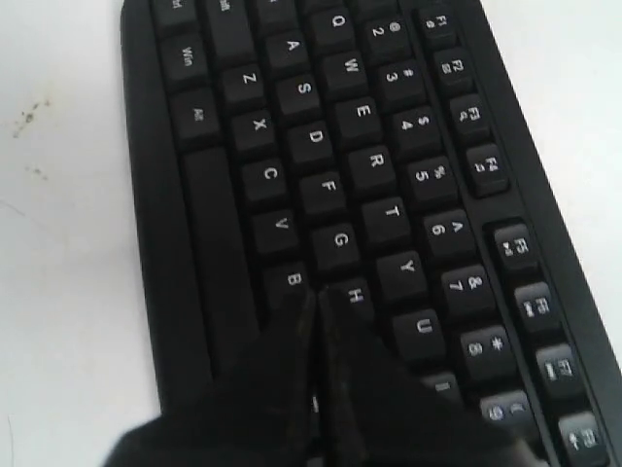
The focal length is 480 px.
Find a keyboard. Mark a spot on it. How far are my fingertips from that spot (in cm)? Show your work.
Where the fingertips would meet: pixel (316, 348), depth ≈ 12.0 cm
Keyboard: pixel (321, 146), depth ≈ 17.1 cm
Ahead = object depth − fingertip depth = 17.1 − 12.0 = 5.1 cm
Right of the fingertips ≈ 0.2 cm
Down from the fingertips ≈ -5.8 cm
Total distance = √(ahead² + right² + down²) = √(5.1² + 0.2² + (-5.8)²) = 7.7 cm
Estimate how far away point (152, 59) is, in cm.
18.8
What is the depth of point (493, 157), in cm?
16.6
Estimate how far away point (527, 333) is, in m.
0.151
